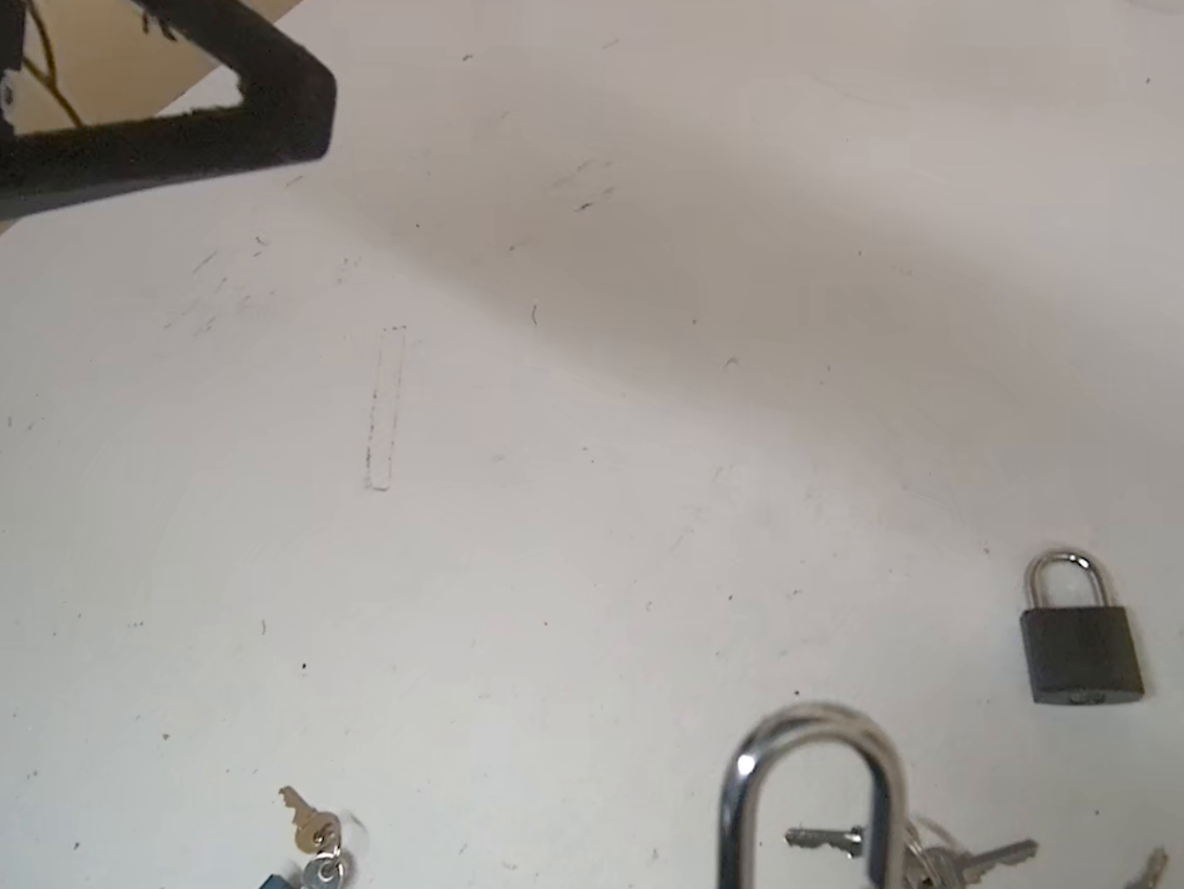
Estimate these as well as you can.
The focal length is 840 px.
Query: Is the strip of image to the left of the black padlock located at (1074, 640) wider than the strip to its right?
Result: yes
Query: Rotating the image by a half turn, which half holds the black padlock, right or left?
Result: left
